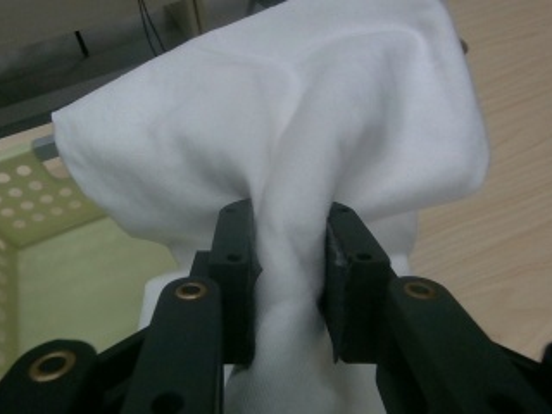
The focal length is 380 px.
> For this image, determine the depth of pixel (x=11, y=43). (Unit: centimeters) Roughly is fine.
Roughly 135 cm
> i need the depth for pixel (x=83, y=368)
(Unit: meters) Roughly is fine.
Roughly 0.05 m
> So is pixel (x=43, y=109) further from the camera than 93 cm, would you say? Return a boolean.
True
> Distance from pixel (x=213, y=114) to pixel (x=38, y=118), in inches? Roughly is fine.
Roughly 62 in
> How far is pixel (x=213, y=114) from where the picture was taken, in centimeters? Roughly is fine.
Roughly 12 cm
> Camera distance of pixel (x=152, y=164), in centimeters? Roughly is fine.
Roughly 12 cm
